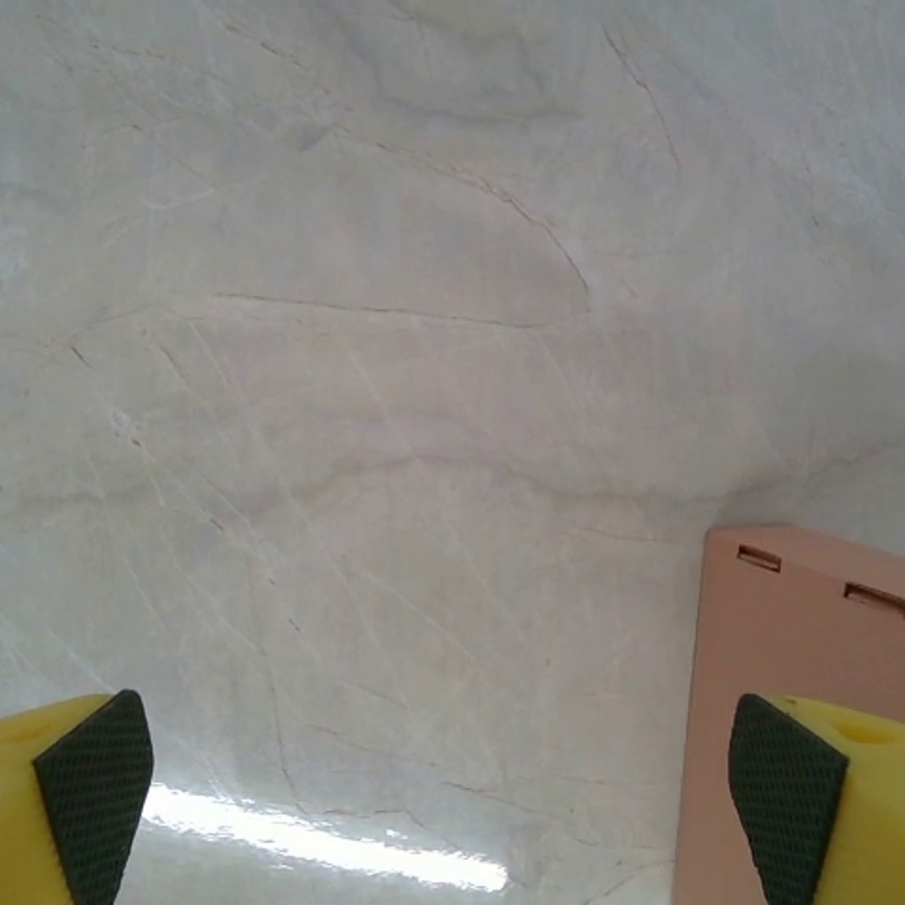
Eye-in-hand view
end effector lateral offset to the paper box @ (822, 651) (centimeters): 11 to the right
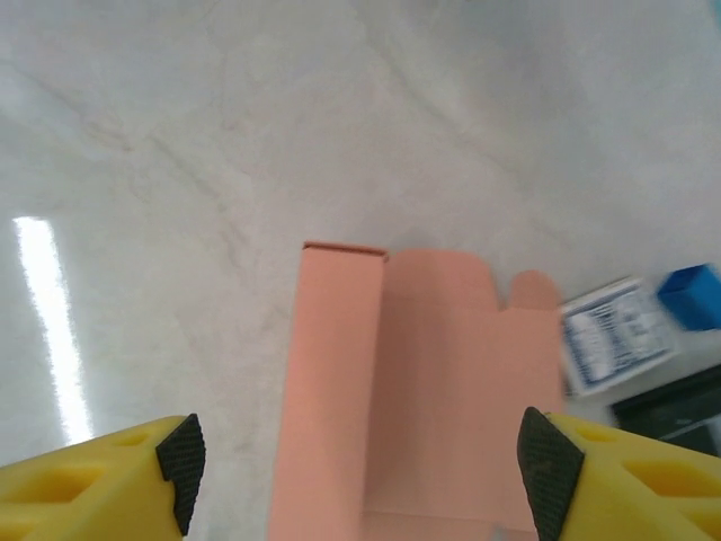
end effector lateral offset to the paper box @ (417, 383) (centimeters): 4 to the right
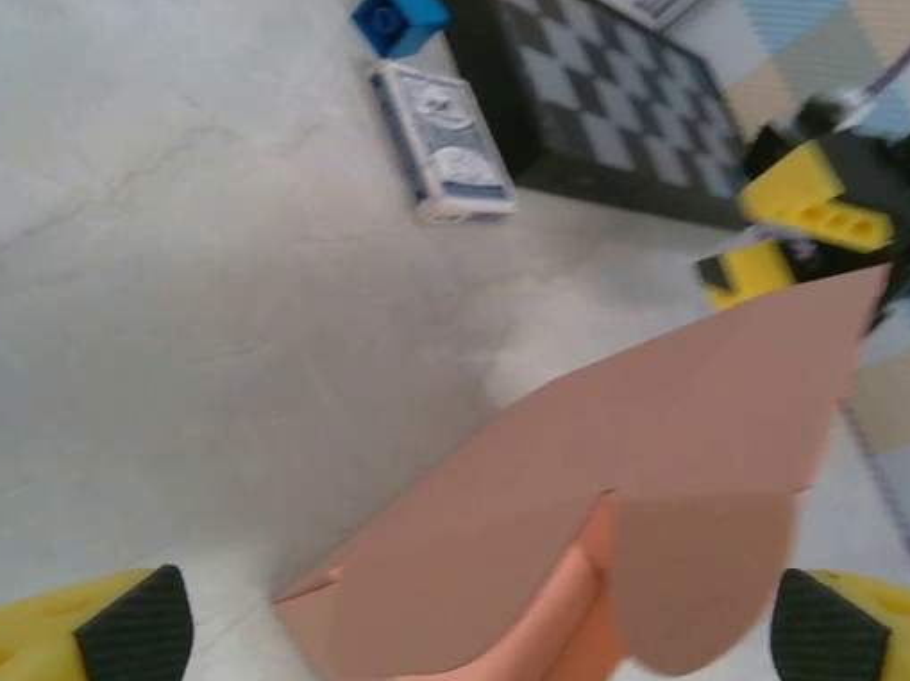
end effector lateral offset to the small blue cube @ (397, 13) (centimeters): 4 to the left
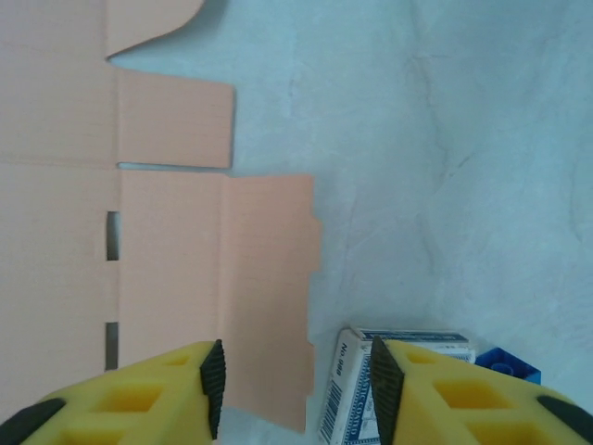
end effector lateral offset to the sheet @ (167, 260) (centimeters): 6 to the left
